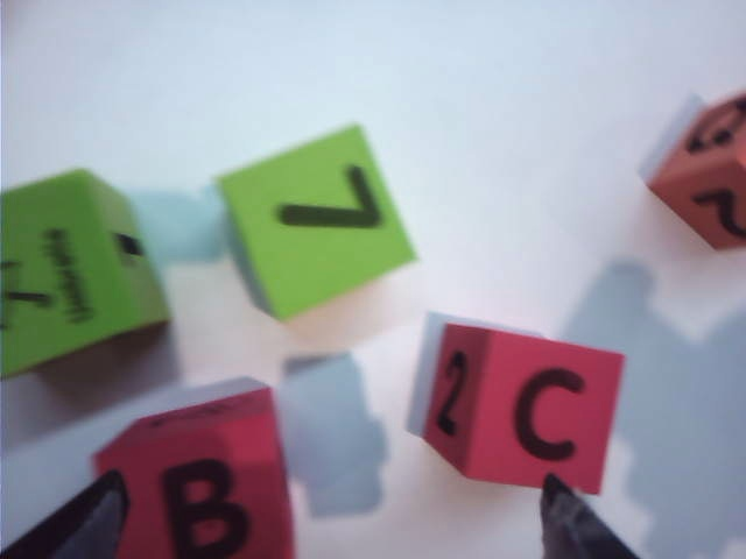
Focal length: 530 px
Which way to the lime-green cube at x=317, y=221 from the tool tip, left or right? left
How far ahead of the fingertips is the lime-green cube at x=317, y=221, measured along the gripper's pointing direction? 0.090 m
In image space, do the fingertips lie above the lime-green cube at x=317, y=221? no
